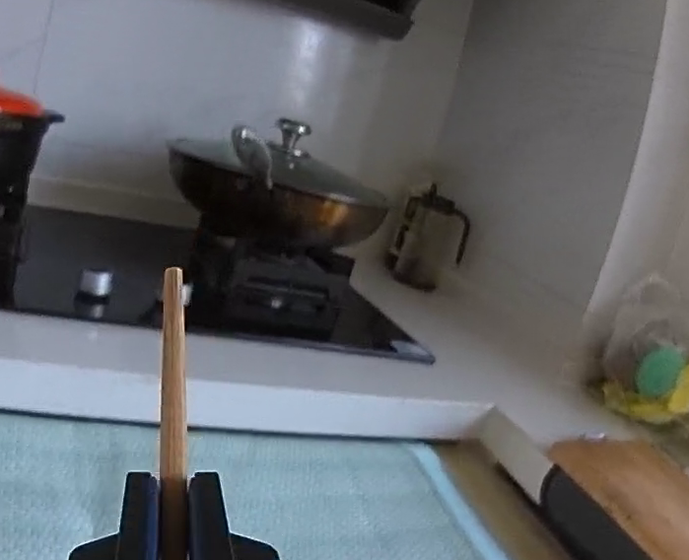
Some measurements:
### What's the camera depth reading for the spot at column 213, row 385 in cm? A rough figure will do. Format: JSON
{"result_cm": 53}

### Guess how far the spot at column 403, row 311 is from the lens. (in cm) A rough figure will do. Format: JSON
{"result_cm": 96}

### how far apart the spot at column 61, row 394 and the spot at column 411, row 166
(in cm) A rough figure will do. Format: JSON
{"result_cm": 91}

### Depth check: is the spot at column 411, row 166 in front of the spot at column 586, row 424 from the camera's point of view? Format: JSON
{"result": false}

### At what distance from the camera does the spot at column 137, row 259 appear in cm? A rough figure will do. Format: JSON
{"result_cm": 76}

